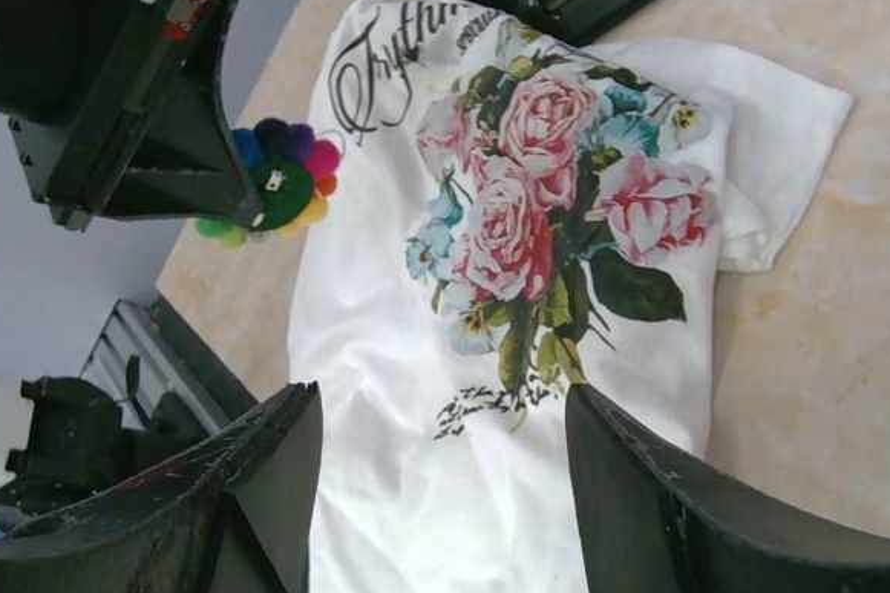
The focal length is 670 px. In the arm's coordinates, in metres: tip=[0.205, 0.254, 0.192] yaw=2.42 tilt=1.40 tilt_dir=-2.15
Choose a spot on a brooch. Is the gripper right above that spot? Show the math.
Brooch: pixel (281, 180)
Where the gripper would land: (717, 511)
Offset right in the image ≈ -0.124 m
Offset up in the image ≈ 0.141 m
Image right, in the arm's axes = (cos(yaw), sin(yaw)) = (cos(2.42), sin(2.42)) = (-0.751, 0.661)
Image up, in the arm's axes = (-sin(yaw), cos(yaw)) = (-0.661, -0.751)
Move = offset right · image right + offset up · image up = -0.124 · (-0.751, 0.661) + 0.141 · (-0.661, -0.751) = (0.000, -0.188) m
Target = tip + move = (0.205, 0.254) + (0.000, -0.188) = (0.205, 0.066) m
Length of the move = √(0.000² + (-0.188)²) = 0.188 m
Lined up (within 0.02 m)? 0.188 ≥ 0.02, so no
